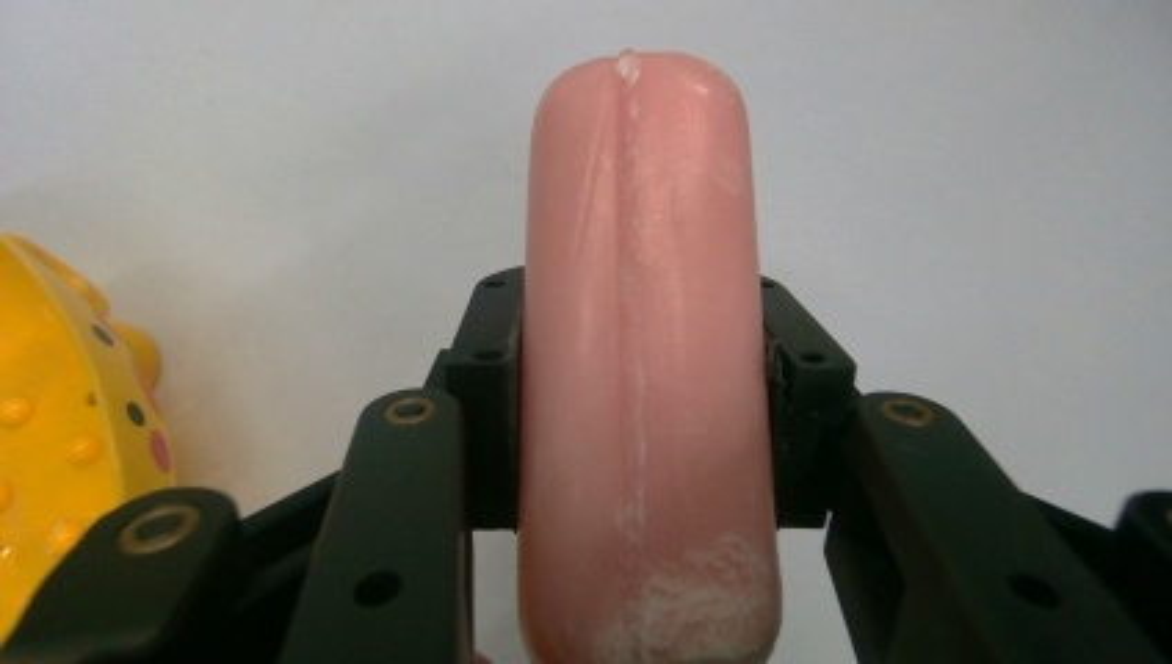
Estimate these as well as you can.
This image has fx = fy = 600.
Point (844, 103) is 0 mm above the table.
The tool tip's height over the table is 84 mm.
